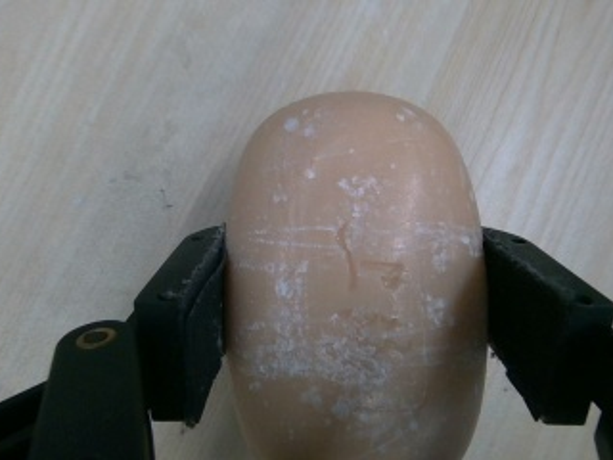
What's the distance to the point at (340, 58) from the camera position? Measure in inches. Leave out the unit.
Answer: 5.5
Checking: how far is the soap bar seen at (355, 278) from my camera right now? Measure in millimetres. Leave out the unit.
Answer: 78
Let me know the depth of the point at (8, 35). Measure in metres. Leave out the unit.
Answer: 0.134
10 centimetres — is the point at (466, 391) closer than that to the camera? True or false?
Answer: True
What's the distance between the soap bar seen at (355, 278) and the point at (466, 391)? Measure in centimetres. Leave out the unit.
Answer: 3.2
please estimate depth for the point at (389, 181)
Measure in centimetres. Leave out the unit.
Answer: 8.2
